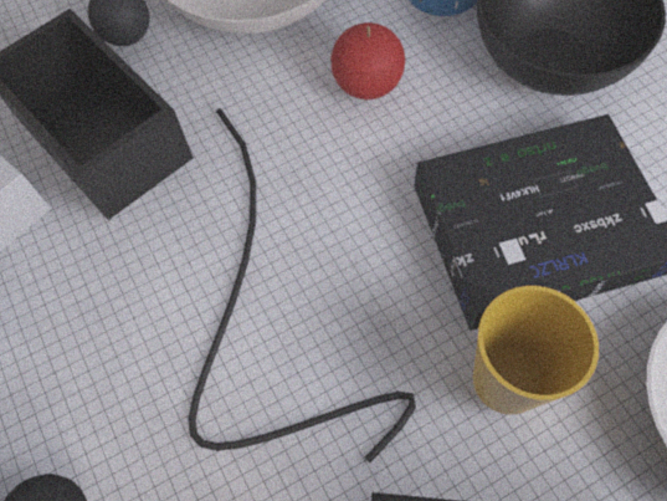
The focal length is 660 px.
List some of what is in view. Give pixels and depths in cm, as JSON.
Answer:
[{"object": "cup", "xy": [533, 349], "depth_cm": 49.2}]

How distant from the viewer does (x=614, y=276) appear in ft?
1.627

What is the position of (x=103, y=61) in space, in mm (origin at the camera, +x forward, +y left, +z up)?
(594, 204, 168)

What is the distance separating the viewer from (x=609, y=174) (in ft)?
1.749

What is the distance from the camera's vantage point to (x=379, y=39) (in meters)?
0.574

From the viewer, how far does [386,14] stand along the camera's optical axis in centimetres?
67.0

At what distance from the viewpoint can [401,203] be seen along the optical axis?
57.3 centimetres

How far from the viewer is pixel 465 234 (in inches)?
20.22

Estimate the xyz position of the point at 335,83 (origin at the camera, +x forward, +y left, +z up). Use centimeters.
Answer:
(63.3, -0.3, 15.9)

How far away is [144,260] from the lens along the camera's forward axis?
557mm

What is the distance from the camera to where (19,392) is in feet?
1.674
